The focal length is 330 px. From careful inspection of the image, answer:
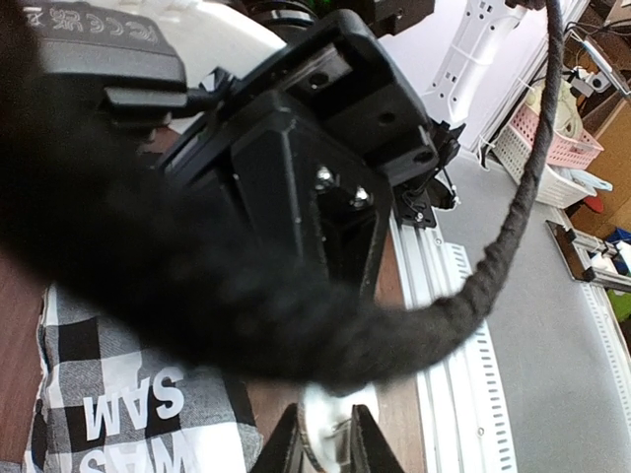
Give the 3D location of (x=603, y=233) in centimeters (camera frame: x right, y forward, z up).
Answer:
(206.7, 185.6, 9.6)

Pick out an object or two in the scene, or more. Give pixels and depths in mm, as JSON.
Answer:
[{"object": "brooch", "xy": [330, 434], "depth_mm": 81}]

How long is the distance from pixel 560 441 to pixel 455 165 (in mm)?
550

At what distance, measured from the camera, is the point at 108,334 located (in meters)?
0.224

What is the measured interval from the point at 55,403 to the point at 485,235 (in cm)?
61.8

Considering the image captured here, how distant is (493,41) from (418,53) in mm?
283

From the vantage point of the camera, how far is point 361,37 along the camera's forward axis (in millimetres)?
78

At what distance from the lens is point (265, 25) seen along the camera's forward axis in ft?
0.363

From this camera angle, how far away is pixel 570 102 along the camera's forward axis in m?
0.584

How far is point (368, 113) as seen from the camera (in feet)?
0.322

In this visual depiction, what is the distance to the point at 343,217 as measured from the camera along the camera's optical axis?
116 millimetres

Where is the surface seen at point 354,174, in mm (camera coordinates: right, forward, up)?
(10, 107, 23)

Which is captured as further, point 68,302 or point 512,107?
point 512,107

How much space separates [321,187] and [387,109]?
0.034 meters

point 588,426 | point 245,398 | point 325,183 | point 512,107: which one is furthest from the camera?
point 512,107

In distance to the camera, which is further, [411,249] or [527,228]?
[527,228]

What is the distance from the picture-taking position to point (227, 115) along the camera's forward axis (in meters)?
0.100

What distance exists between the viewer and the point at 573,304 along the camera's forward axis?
0.501 metres
